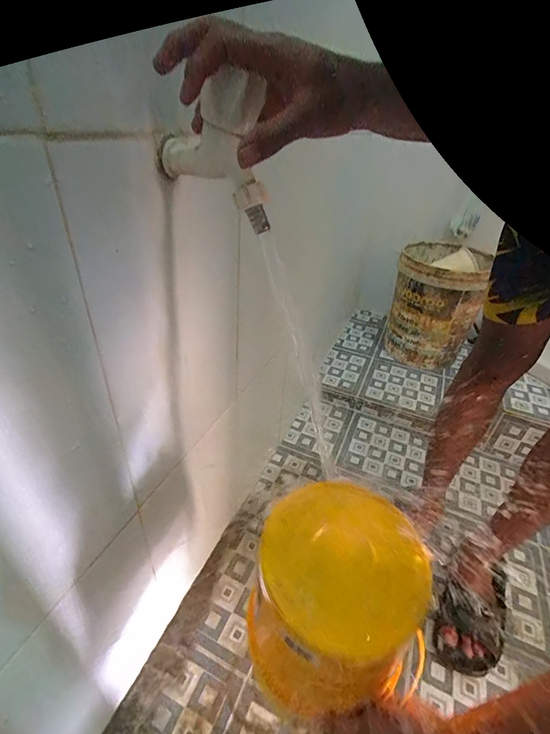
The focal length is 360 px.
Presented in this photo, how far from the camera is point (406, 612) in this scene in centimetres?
30.7

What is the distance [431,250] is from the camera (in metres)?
1.25

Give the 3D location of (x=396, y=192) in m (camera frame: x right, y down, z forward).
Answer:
(0.470, -0.677, 1.381)

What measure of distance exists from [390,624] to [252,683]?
0.45 meters

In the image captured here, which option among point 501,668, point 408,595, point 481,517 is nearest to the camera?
point 408,595

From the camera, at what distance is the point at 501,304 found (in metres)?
0.60

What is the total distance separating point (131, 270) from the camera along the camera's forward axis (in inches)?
12.75

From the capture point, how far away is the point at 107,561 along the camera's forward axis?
421 millimetres

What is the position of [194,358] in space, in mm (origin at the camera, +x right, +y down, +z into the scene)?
(-108, -12, 476)

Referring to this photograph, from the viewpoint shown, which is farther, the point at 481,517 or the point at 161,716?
the point at 481,517

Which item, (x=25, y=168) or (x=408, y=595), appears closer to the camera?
(x=25, y=168)

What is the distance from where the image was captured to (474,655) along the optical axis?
631mm

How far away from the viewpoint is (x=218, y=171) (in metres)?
0.30

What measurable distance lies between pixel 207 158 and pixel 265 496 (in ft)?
2.48

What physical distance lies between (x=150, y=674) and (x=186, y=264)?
663 mm

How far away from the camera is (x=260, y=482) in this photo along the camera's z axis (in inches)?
35.37

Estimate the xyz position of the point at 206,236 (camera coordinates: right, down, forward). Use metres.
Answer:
(-0.080, -0.151, 0.414)

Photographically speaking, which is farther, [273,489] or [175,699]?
[273,489]

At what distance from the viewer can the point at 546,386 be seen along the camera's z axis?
3.307ft

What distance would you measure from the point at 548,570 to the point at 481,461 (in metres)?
0.28

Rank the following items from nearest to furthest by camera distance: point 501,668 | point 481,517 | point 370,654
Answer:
point 370,654, point 501,668, point 481,517

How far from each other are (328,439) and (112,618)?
2.261ft

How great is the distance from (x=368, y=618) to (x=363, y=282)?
1.34 m
